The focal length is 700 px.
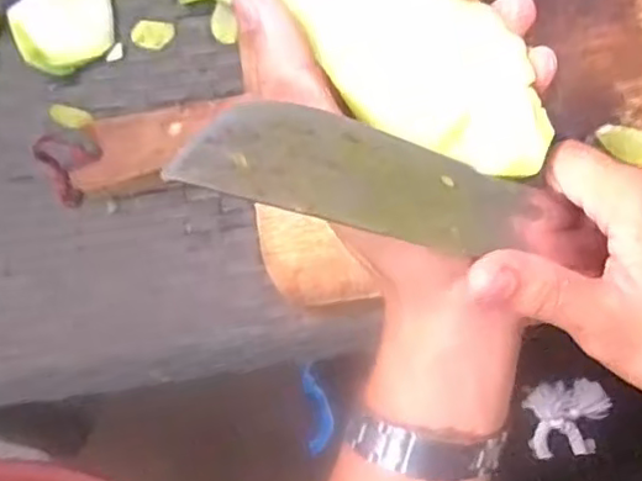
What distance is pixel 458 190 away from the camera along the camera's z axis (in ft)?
0.816

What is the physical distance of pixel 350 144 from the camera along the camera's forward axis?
231 millimetres

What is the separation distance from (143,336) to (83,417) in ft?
2.612

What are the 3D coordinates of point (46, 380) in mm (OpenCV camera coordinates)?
(-145, 81, 428)

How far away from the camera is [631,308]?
0.234m

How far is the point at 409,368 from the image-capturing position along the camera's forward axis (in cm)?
25.5

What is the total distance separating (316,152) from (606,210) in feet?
0.373

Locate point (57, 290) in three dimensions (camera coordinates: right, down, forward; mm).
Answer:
(-141, 33, 444)

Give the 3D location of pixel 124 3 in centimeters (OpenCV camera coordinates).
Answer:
(-11.3, -14.2, 51.0)

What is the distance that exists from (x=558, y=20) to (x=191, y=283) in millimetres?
259

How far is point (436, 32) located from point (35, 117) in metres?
0.298

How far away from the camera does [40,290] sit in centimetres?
44.5

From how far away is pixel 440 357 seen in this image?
0.253 metres

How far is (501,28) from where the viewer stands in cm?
28.4

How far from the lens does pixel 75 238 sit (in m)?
0.454

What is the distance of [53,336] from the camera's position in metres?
0.434
